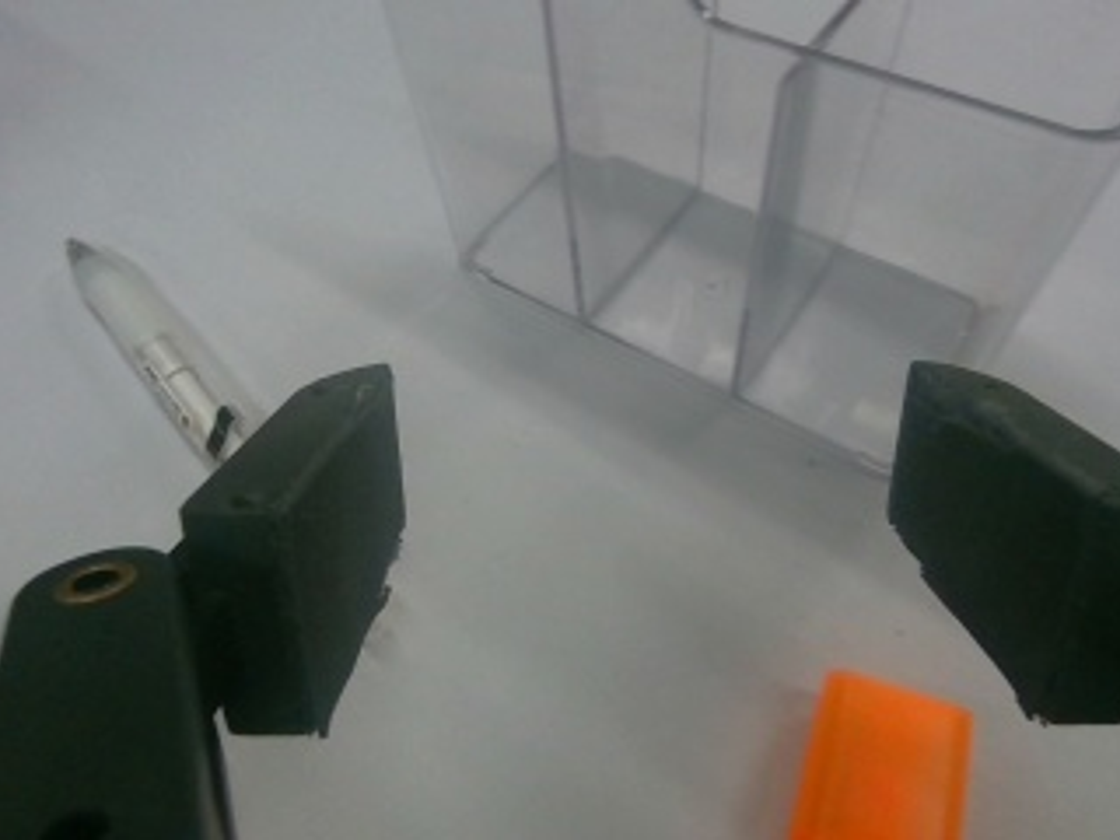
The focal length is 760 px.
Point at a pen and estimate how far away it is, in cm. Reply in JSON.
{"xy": [148, 351], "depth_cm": 19.3}
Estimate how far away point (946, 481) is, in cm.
9.0
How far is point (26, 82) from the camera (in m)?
0.26
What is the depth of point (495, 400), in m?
0.18
